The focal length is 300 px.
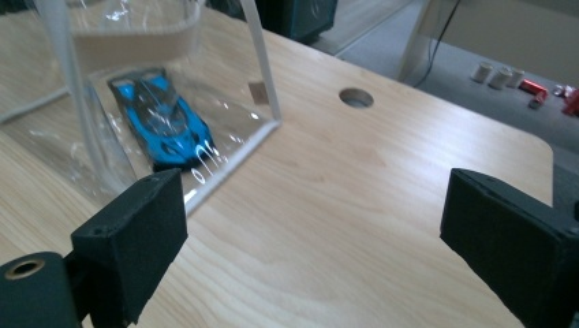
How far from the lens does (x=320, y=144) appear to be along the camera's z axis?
13.71 inches

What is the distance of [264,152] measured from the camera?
1.088 feet

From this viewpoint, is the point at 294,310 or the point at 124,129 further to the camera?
the point at 124,129

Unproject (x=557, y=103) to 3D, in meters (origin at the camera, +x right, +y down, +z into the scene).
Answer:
(1.527, -0.344, 1.675)

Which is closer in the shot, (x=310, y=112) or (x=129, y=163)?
(x=129, y=163)

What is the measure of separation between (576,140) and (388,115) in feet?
5.456

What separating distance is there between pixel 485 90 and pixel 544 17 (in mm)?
628

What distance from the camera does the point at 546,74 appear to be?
3.932 feet

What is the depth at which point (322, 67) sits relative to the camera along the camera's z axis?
18.38 inches

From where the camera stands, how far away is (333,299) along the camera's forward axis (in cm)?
22.9

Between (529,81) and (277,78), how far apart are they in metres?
1.956

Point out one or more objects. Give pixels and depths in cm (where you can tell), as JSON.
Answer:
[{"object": "blue toy car", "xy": [163, 123], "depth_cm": 32.7}, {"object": "clear bag", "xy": [83, 145]}]

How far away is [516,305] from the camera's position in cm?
6.9

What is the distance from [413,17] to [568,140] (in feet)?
4.365

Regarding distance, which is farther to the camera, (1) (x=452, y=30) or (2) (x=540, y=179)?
(1) (x=452, y=30)

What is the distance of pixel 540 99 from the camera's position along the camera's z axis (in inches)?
64.79

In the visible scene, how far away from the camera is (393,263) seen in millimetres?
254

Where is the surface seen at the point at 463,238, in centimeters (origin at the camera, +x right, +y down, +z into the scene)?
(5.0, 2.2, 8.5)
